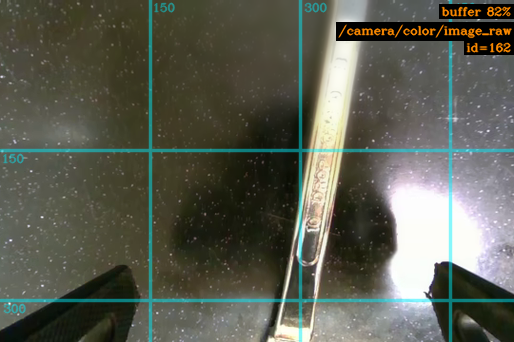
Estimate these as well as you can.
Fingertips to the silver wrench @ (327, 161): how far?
0.047 m
